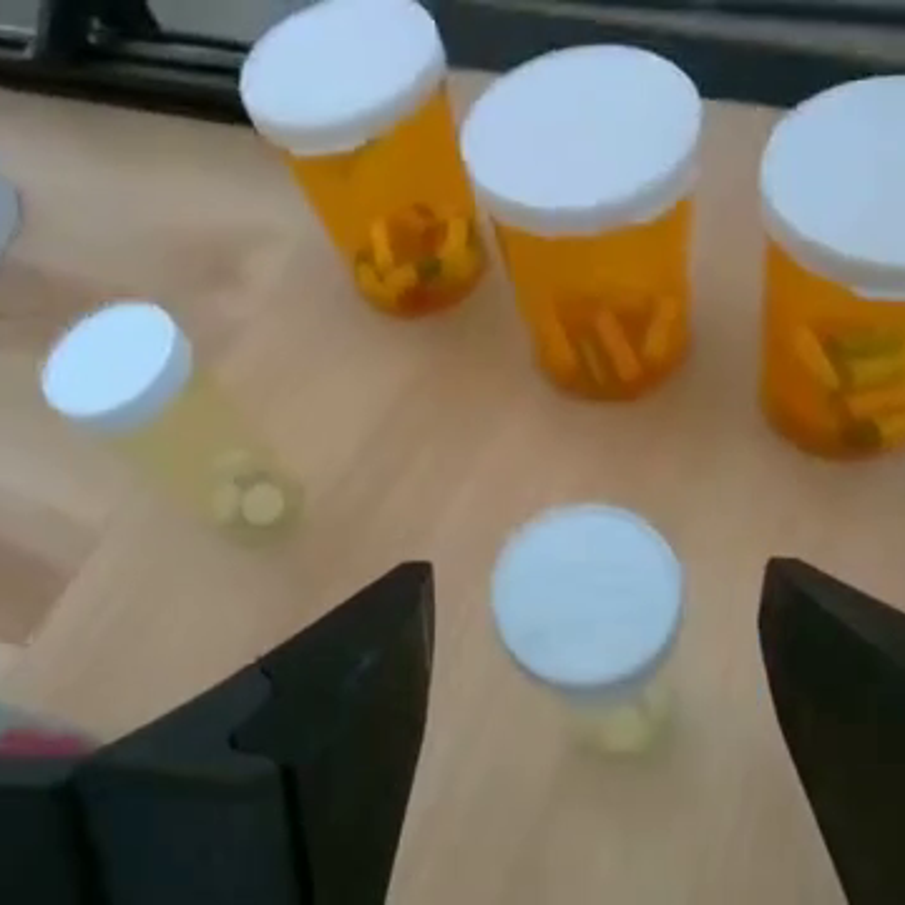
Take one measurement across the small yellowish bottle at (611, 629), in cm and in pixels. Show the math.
True span ≈ 2.4 cm
Opposite edges: (499, 629), (677, 629)
Apparent span = 677 - 499 = 178 px
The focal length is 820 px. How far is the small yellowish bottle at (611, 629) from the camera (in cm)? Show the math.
Depth = focal length * true span / apparent span = 820 * 2.4 / 178 = 11.1 cm
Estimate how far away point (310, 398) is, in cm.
22.7
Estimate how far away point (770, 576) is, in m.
0.102
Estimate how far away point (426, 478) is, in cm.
20.7
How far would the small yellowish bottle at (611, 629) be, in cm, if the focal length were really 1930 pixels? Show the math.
Depth = focal length * true span / apparent span = 1930 * 2.4 / 178 = 26.0 cm
